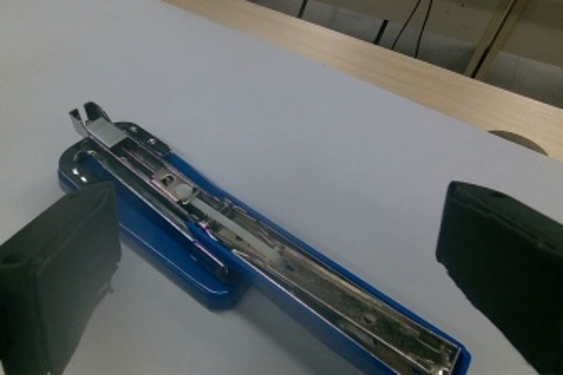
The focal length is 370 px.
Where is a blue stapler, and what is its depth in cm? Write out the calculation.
Position in the image: (213, 245)
Endpoints: (223, 308), (279, 226)
Span in pixels = √((279 − 223)² + (308 − 226)²) = 99 px
Actual span ≈ 4.5 cm
Depth = focal length × actual span ÷ span in pixels = 370 × 4.5 ÷ 99 = 16.8 cm
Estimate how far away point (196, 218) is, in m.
0.162
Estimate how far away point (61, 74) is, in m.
0.295
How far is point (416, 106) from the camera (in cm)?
26.7
